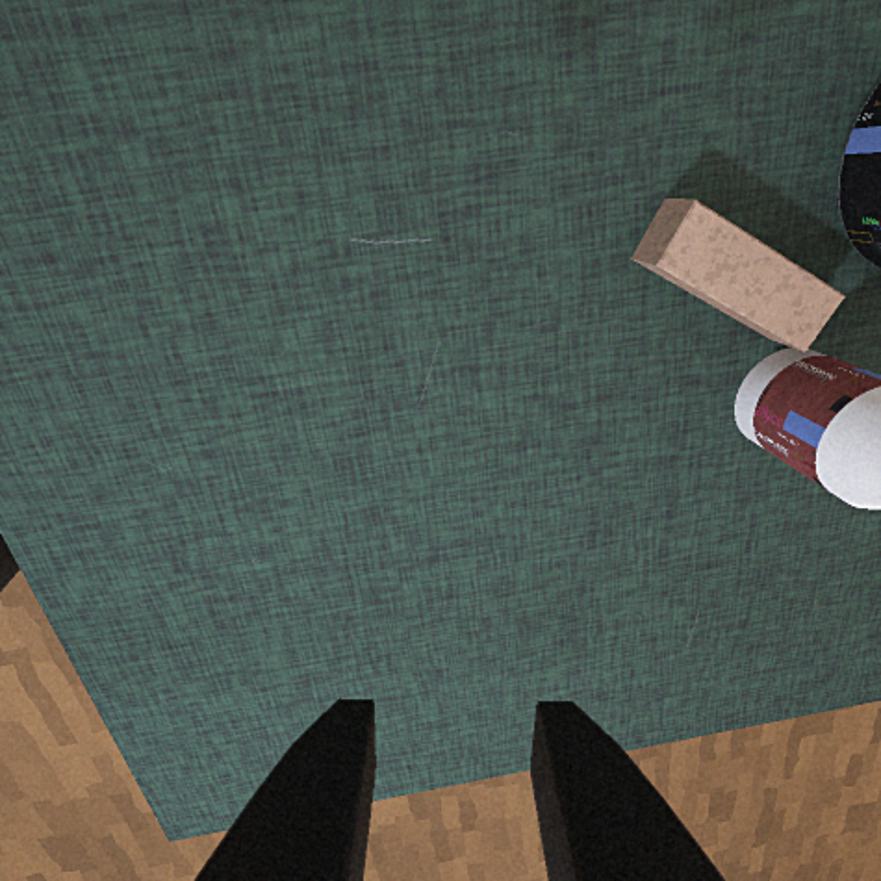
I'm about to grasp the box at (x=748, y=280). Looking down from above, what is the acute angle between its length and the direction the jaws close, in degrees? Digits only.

25

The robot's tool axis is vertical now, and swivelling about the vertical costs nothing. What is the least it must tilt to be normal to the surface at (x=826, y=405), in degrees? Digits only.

90

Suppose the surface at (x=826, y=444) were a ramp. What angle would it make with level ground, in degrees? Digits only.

90

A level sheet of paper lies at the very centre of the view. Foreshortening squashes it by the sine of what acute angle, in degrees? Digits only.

67

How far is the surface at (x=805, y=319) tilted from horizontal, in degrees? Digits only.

0

